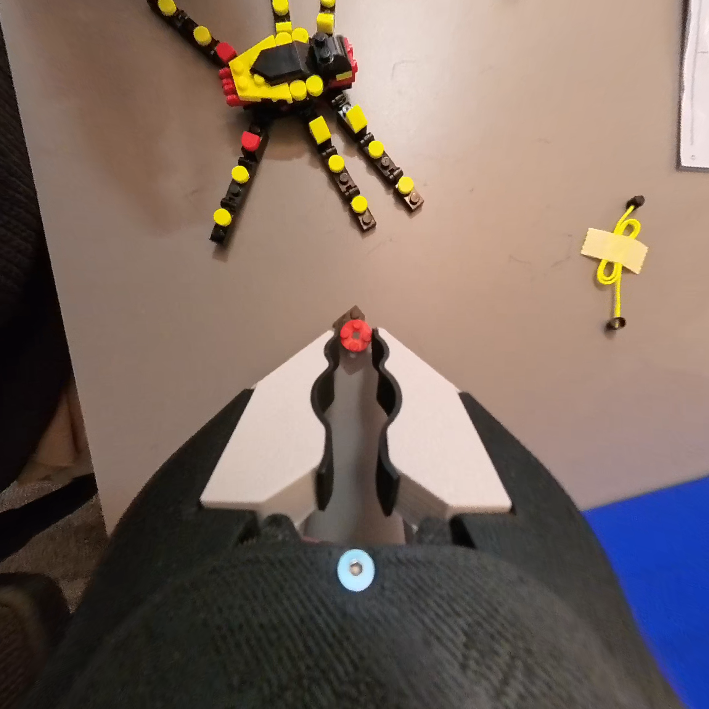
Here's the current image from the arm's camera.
1. Guess how far the surface at (436, 517) is from the lens.
0.060 m
2. How far back from the lens is the surface at (146, 262)?
0.165 m
3. Figure out the depth difference between the surface at (186, 129) and the closer surface at (693, 600)
0.075 m
4. distance the surface at (124, 241) and the surface at (706, 94)
0.327 m
5. At what distance from the camera does the surface at (678, 216) appear?
0.169 m
6. Please report the distance between the lens and the surface at (124, 241).
0.165 m
